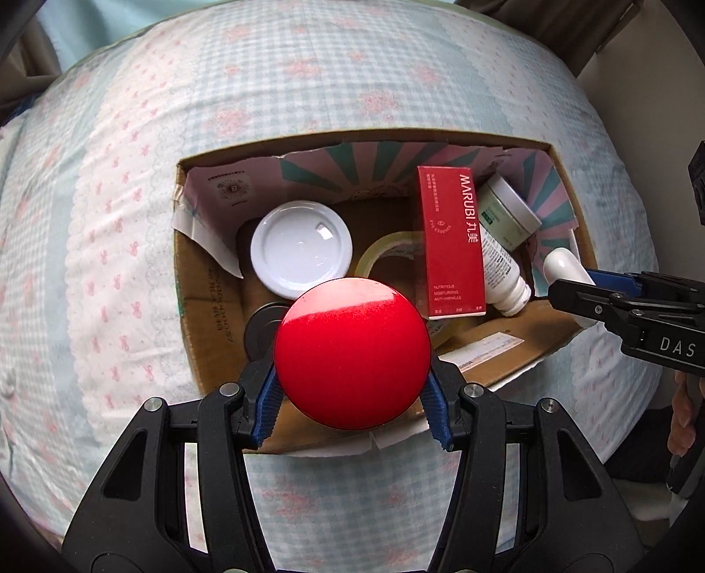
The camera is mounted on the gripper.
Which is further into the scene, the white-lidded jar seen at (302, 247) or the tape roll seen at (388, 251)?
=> tape roll
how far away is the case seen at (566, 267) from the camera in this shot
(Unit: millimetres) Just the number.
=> 132
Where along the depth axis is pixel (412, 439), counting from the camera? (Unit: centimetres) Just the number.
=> 21.5
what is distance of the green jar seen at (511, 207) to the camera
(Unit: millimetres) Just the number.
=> 203
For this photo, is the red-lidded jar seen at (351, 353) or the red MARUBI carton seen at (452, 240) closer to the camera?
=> red-lidded jar
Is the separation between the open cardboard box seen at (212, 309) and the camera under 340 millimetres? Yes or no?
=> yes
